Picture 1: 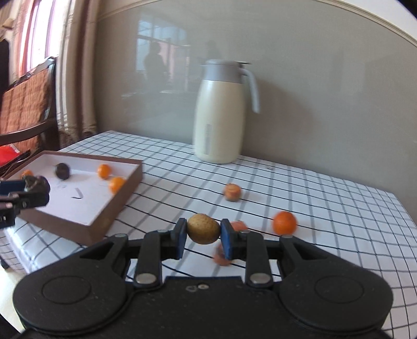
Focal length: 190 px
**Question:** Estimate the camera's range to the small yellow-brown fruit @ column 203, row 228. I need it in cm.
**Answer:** 13.4

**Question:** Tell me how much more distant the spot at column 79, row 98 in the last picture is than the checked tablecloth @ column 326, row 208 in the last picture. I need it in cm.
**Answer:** 29.7

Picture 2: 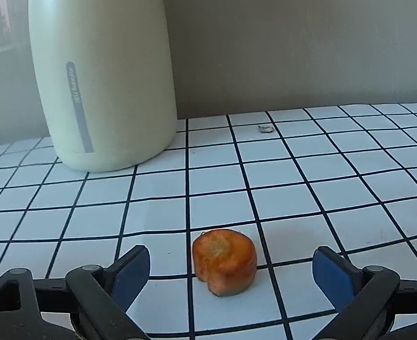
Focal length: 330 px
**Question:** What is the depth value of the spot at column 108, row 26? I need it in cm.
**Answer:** 23.4

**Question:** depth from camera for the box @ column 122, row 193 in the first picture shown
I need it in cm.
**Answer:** 31.9

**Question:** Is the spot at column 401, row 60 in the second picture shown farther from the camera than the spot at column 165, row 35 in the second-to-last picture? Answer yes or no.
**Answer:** no

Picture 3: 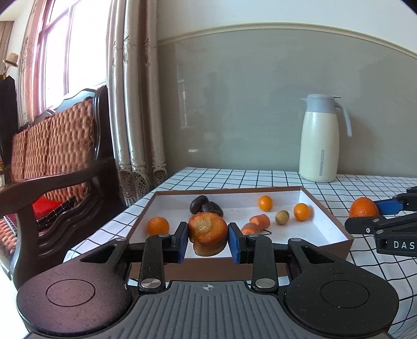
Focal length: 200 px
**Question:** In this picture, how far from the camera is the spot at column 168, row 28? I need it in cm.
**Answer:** 65.0

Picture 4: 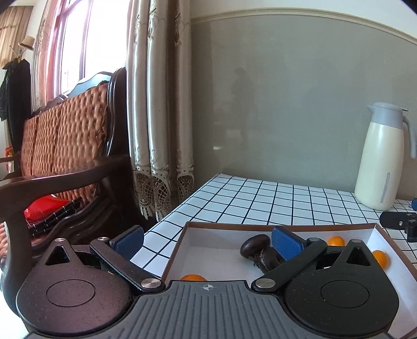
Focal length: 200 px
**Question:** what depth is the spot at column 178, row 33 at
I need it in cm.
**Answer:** 47.2

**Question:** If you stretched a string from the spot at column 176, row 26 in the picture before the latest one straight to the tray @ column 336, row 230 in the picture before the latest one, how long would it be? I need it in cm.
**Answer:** 90.6

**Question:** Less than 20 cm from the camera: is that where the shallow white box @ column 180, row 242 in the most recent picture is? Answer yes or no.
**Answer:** no

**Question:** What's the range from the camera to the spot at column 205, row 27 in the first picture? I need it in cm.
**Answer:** 48.3

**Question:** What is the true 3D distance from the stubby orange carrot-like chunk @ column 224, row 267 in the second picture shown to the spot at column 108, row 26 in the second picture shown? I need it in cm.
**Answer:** 19.7

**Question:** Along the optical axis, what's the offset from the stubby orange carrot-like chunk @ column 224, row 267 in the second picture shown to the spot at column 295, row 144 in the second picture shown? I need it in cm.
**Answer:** 15.9

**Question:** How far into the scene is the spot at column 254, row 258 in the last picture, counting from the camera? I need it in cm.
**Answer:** 23.7

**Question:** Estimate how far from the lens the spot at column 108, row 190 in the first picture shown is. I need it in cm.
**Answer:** 36.6

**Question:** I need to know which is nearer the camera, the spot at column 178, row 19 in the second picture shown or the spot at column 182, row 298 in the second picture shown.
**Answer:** spot at column 182, row 298 in the second picture shown

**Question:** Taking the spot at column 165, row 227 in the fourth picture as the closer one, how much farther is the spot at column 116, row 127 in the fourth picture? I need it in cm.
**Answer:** 26.3

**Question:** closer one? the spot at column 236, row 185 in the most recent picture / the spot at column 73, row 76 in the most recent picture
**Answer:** spot at column 236, row 185 in the most recent picture

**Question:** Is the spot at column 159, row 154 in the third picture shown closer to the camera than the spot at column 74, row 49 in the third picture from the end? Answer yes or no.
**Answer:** no

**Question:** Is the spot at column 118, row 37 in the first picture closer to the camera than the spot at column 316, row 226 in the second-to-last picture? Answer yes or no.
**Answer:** no

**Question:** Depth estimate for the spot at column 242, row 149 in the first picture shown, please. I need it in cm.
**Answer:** 61.1

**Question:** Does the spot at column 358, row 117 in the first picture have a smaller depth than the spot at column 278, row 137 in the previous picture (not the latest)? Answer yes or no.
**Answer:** yes

